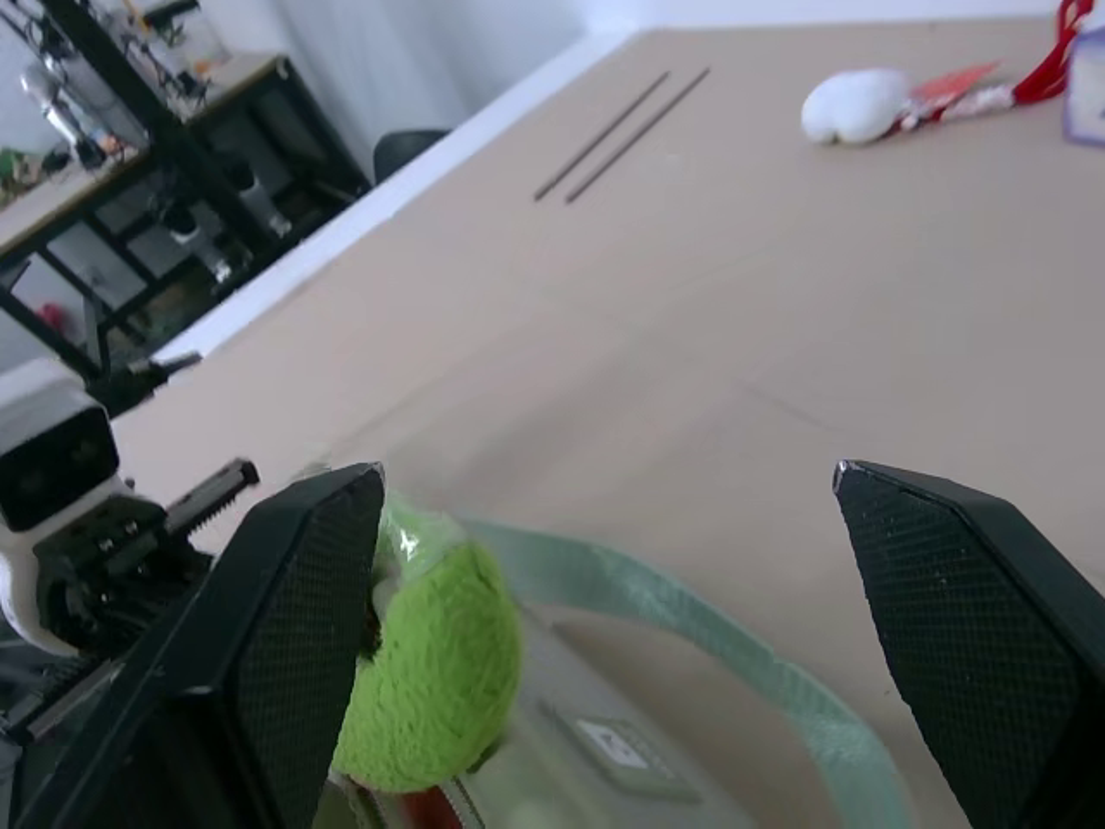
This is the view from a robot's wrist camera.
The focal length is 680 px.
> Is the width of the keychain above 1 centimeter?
yes
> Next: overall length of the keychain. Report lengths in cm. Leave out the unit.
4.3
